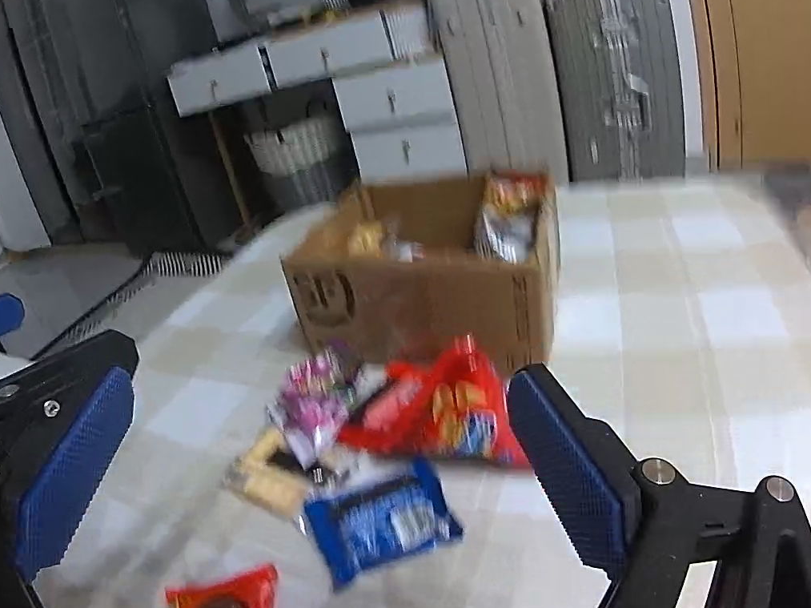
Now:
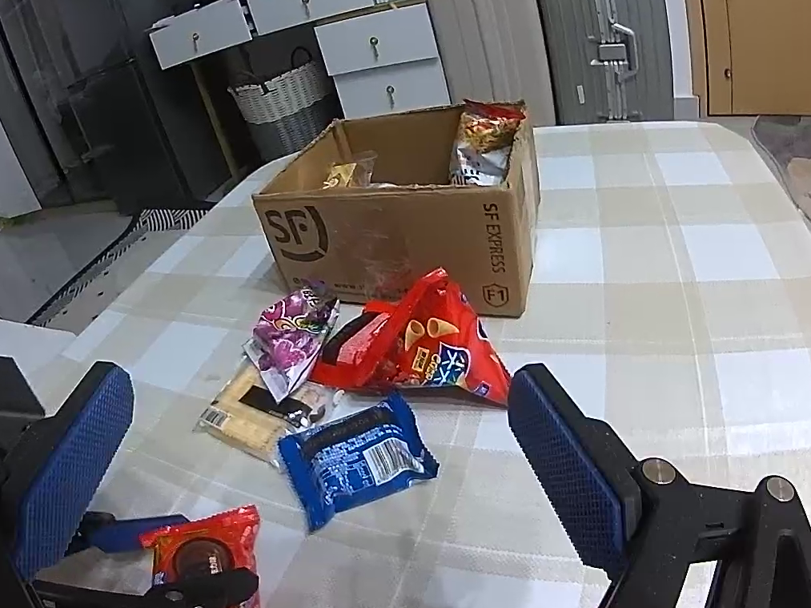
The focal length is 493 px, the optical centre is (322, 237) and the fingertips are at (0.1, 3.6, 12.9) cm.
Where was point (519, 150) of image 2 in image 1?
[546, 221]
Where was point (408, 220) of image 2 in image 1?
[436, 290]
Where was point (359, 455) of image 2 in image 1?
[386, 520]
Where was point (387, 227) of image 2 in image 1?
[415, 296]
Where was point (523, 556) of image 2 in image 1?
out of view
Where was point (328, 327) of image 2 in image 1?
[354, 391]
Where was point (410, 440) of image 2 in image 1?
[436, 506]
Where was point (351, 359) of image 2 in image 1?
[379, 425]
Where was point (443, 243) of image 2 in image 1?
[470, 311]
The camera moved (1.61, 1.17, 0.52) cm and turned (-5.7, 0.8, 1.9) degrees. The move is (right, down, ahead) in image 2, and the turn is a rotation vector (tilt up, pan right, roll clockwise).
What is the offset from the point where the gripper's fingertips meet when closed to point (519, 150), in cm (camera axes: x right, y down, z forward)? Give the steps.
Same point in image 1: (546, 221)
Lens distortion: too large to triangulate
Estimated depth ≈ 30.8 cm
Right of the camera ≈ 13.3 cm
Down from the camera ≈ -5.8 cm
From the fingertips = (right, down, depth) - fingertips = (13.3, -5.8, 30.8) - (0.1, 3.6, 12.9) = (13.2, -9.4, 17.9) cm
Between the fingers? no
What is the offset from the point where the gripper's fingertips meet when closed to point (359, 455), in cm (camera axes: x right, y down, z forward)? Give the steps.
Same point in image 1: (386, 520)
Lens distortion: too large to triangulate
Estimated depth ≈ 23.4 cm
Right of the camera ≈ 1.9 cm
Down from the camera ≈ 11.2 cm
From the fingertips = (right, down, depth) - fingertips = (1.9, 11.2, 23.4) - (0.1, 3.6, 12.9) = (1.8, 7.6, 10.5) cm
Between the fingers? no
